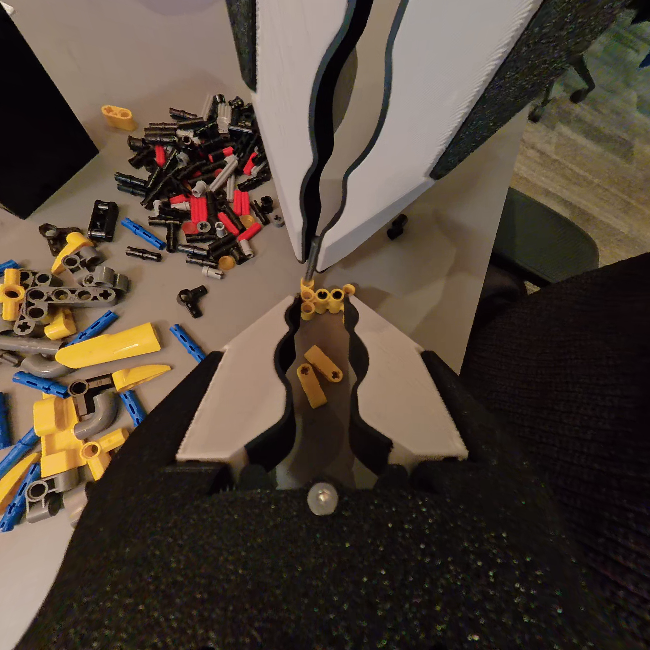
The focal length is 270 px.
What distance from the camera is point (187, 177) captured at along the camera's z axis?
0.159 meters

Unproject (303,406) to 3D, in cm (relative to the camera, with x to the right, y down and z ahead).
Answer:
(-1.1, 4.3, 14.5)

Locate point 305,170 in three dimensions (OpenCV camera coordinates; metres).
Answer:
(-0.007, -0.053, 0.093)

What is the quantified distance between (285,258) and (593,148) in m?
2.177

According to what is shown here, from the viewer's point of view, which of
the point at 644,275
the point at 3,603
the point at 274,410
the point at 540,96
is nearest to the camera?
the point at 274,410

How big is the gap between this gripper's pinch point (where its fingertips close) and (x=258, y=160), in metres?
0.101

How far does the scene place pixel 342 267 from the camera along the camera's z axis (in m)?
0.172

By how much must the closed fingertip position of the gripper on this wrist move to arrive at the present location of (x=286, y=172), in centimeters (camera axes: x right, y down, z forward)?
(-1.3, -3.9, -5.7)

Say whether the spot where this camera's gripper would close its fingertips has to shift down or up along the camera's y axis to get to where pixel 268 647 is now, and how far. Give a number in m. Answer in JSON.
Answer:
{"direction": "down", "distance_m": 0.058}

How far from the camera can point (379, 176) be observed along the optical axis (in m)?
0.085

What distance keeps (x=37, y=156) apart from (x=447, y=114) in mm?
184

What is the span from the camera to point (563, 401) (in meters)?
0.139

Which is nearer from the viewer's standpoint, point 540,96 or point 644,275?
point 644,275

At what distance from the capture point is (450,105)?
6.8cm

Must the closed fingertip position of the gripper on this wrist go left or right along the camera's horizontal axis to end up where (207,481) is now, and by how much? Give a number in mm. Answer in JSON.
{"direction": "left", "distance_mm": 25}

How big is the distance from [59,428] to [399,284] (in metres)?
0.187

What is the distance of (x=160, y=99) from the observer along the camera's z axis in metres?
0.177

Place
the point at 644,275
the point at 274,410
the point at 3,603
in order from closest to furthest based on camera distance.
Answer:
the point at 274,410
the point at 3,603
the point at 644,275

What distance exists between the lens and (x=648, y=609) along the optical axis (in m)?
0.086

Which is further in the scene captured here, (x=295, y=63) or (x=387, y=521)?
(x=295, y=63)

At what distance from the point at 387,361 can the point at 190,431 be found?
61 millimetres

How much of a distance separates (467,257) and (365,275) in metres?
0.080

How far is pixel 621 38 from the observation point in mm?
1859

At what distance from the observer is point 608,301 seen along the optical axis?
159 mm

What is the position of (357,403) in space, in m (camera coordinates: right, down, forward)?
(0.009, 0.022, 0.076)

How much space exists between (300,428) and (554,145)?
200.2 cm

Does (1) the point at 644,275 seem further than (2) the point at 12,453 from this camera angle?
Yes
